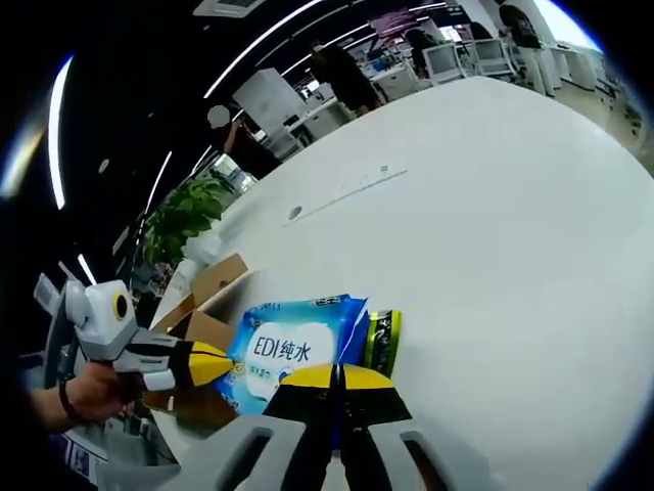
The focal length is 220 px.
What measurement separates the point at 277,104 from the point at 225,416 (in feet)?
18.854

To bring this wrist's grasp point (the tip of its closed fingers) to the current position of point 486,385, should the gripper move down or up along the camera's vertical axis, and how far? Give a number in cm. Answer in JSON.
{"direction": "down", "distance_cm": 3.1}

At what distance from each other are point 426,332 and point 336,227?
0.719ft

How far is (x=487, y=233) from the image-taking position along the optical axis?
0.174 m

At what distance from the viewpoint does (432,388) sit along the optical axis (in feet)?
0.428

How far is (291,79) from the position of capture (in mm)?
4199

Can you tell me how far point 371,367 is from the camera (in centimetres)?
16.6

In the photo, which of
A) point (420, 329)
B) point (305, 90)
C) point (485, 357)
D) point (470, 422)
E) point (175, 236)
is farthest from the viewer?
point (305, 90)

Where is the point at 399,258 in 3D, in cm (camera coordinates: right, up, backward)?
(6.7, 0.4, -22.6)

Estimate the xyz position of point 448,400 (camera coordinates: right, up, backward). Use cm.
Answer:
(8.0, -9.9, -11.7)

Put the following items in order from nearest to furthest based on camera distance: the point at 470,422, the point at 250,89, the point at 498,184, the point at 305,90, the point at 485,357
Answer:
the point at 470,422 < the point at 485,357 < the point at 498,184 < the point at 250,89 < the point at 305,90

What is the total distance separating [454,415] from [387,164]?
39.0cm

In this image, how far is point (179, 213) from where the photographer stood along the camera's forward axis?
563 mm

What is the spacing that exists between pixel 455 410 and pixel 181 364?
232mm

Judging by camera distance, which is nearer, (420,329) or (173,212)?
(420,329)

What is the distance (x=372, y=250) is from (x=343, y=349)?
157 mm

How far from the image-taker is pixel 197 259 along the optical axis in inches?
26.77

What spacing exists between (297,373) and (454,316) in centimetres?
13.0

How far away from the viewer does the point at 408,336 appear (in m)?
0.169

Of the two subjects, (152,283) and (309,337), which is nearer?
(309,337)

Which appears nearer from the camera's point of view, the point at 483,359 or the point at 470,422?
the point at 470,422

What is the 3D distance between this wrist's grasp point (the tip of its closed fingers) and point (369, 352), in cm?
5.7

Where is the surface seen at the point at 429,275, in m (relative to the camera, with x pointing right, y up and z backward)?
(0.088, -0.012, -0.191)

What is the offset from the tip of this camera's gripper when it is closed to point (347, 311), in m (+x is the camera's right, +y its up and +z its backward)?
(-0.004, 0.023, -0.012)

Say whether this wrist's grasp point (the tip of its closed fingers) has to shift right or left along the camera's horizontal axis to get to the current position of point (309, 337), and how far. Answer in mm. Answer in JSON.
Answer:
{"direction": "left", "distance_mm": 32}

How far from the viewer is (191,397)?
0.594ft

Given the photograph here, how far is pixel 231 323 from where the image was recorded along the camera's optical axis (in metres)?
0.355
